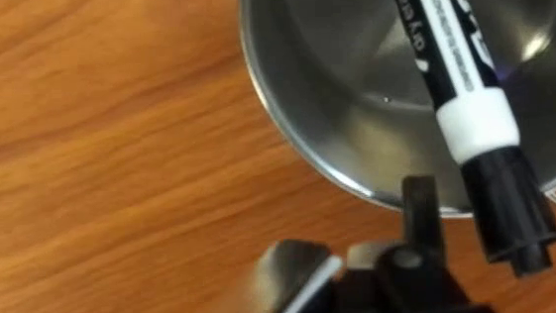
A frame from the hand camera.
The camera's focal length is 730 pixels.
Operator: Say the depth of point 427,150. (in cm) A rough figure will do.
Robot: 21 centimetres
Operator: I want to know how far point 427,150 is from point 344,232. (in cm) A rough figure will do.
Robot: 5 centimetres
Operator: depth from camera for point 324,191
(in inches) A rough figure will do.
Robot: 10 inches
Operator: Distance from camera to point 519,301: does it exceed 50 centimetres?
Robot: no
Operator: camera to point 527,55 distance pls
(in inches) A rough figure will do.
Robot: 9 inches
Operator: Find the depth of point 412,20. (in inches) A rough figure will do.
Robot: 7 inches
